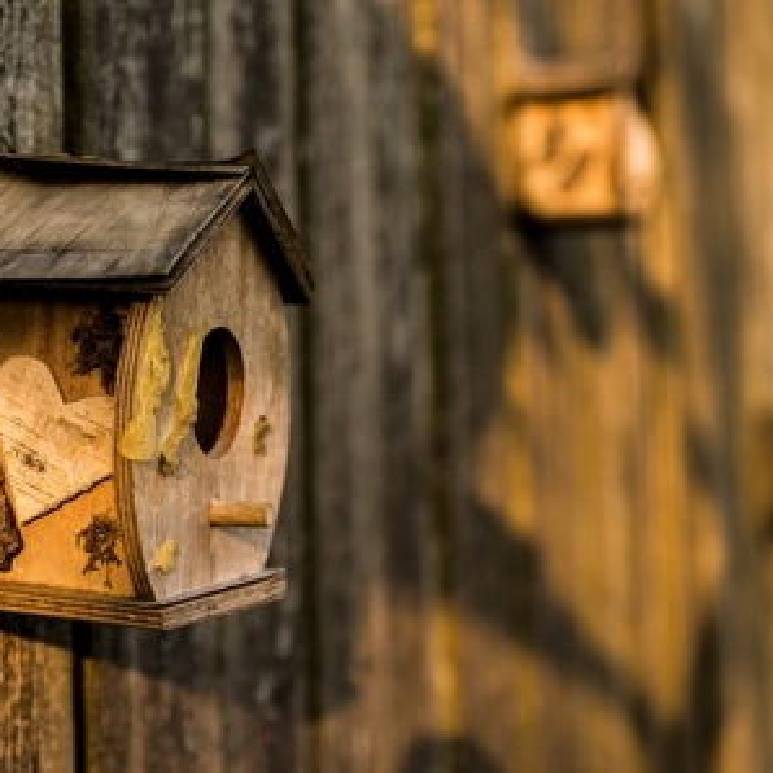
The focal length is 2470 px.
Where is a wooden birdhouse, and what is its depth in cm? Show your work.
Position in the image: (94, 387)
Opposite edges: (79, 616), (115, 164)
Size in the image = √((115 - 79)² + (616 - 164)²) = 453 px
Physical size ≈ 17.8 cm
Depth = focal length · physical size / size in the image = 2470 · 17.8 / 453 = 97.1 cm
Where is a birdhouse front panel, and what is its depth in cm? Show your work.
Position in the image: (206, 421)
Opposite edges: (188, 590), (232, 219)
Size in the image = √((232 - 188)² + (590 - 219)²) = 374 px
Physical size ≈ 15.1 cm
Depth = focal length · physical size / size in the image = 2470 · 15.1 / 374 = 99.7 cm
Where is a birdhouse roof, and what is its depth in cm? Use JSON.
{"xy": [89, 224], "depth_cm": 94.9}
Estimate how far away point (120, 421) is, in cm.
92.6
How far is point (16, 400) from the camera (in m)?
0.97
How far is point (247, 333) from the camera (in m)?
1.03
